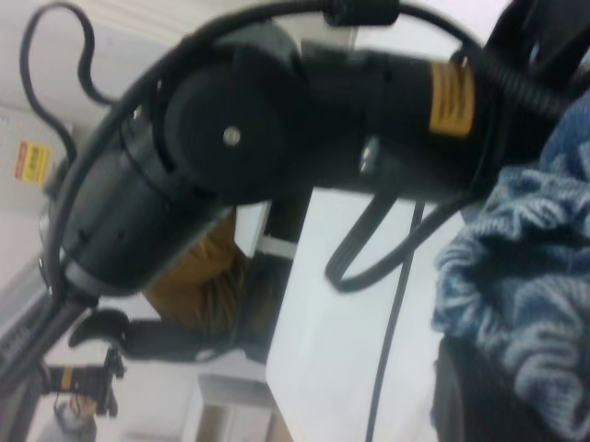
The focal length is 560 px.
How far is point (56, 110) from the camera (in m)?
3.067
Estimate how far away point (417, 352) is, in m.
0.484
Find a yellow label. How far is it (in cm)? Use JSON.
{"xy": [32, 162], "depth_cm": 310.3}
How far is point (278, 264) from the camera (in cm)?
205.9
